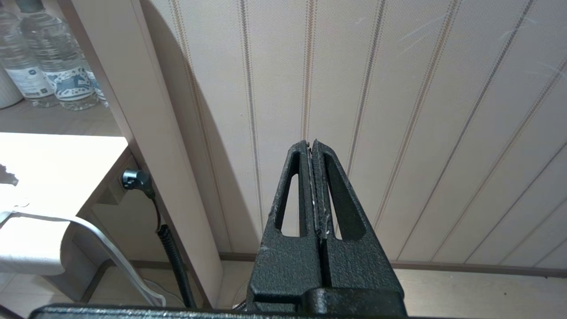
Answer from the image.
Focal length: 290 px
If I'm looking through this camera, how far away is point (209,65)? 56.2cm
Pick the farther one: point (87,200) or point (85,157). point (85,157)
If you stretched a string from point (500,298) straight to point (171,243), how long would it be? 104.7cm
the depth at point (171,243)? 59.9cm
